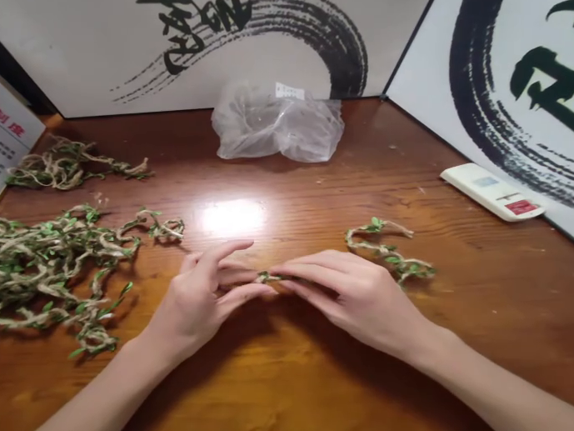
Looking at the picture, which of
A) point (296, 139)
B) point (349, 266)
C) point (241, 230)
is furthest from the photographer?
point (296, 139)

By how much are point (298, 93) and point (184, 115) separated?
0.817 feet

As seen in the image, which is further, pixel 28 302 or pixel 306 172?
pixel 306 172

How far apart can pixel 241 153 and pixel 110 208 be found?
0.232m

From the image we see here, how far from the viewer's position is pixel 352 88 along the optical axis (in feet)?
1.866

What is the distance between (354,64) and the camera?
52.0 centimetres

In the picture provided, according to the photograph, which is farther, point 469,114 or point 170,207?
point 469,114

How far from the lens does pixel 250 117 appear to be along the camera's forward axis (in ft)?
1.423

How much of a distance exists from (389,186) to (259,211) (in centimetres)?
20.3

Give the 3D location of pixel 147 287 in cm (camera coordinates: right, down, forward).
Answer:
(-16.0, 11.0, 28.0)

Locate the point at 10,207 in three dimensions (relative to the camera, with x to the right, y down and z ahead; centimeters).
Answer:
(-42.0, -1.4, 33.2)

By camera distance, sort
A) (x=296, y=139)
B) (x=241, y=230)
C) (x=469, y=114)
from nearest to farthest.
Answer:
(x=241, y=230), (x=296, y=139), (x=469, y=114)

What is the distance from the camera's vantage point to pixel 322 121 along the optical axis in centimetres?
43.3

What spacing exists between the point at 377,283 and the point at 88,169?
46.3cm

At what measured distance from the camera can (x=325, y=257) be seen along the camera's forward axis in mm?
256

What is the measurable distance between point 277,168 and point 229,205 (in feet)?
0.398

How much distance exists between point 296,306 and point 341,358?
69 millimetres

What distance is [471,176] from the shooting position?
16.20 inches

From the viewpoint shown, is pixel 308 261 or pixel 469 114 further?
pixel 469 114

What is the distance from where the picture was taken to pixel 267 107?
406 mm

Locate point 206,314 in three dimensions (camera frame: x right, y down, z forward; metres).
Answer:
(-0.067, 0.106, 0.208)

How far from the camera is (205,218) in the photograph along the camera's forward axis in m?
0.346

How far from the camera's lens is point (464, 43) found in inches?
16.52
